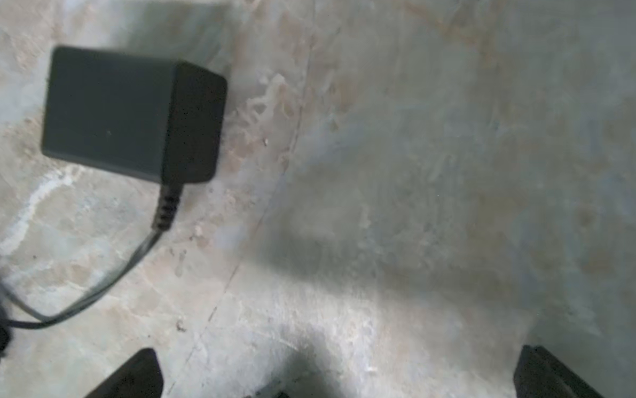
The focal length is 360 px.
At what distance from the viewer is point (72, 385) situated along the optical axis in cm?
15.9

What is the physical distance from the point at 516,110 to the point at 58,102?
0.139 meters

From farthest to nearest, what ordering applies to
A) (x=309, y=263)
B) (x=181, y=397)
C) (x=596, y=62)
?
(x=181, y=397) > (x=309, y=263) > (x=596, y=62)

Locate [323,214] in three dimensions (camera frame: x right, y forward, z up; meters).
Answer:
(0.002, 0.117, -0.004)

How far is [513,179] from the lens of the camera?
0.098 meters

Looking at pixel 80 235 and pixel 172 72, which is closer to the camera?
pixel 172 72

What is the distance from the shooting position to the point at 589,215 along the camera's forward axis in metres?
0.093

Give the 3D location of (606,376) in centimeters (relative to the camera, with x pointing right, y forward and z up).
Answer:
(7.6, 9.5, -4.3)

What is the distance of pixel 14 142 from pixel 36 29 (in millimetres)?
46

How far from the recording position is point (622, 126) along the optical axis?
3.46 inches

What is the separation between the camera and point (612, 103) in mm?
88

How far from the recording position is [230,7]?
0.399ft

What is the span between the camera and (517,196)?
98mm

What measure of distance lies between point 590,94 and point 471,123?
0.030 meters

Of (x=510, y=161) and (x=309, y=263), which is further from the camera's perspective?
(x=309, y=263)

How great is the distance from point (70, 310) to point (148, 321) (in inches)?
1.50

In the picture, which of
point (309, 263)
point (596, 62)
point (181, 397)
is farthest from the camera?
point (181, 397)

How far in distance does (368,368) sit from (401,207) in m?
0.048

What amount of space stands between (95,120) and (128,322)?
0.075m

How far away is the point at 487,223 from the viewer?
0.332ft

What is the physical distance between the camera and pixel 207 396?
138 mm

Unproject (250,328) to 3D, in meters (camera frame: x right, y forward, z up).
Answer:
(-0.022, 0.130, -0.041)

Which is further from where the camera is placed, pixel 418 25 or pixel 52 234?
pixel 52 234
